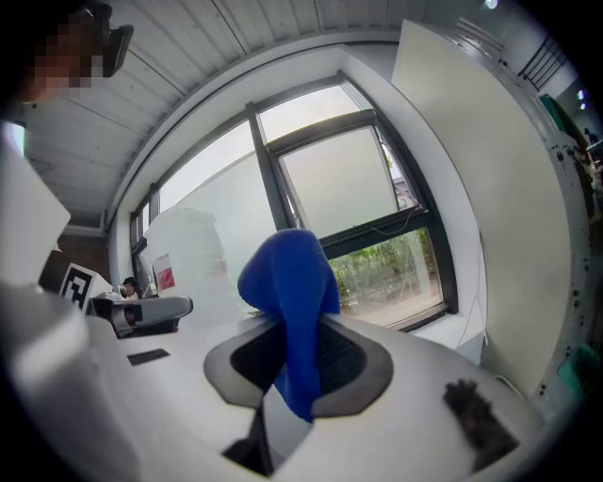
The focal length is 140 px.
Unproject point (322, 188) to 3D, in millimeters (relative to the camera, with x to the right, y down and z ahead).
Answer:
(150, -401, 1037)

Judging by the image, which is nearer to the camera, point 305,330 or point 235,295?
point 305,330

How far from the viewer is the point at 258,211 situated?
3.351 ft

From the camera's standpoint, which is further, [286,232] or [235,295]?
[235,295]

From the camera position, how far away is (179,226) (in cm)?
37.1

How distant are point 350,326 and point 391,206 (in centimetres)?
117.1

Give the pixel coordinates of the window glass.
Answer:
[339, 184]

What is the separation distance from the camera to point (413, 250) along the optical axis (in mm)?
885

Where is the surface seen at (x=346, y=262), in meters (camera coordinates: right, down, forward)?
(0.309, 0.149, 0.983)

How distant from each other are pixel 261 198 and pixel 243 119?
905mm

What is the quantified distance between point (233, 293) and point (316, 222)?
0.787 m

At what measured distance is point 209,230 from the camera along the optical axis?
1.485ft

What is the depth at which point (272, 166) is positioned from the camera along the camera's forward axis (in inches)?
36.04

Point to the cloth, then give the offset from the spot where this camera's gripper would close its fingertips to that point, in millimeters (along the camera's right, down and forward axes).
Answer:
(292,291), offset (0, -20, -16)

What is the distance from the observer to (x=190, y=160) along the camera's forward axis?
4.009ft

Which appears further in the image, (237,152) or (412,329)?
(237,152)

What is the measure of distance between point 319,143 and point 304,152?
14.2 cm

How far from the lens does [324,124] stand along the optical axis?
34.25 inches

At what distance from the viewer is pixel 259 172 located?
3.365ft
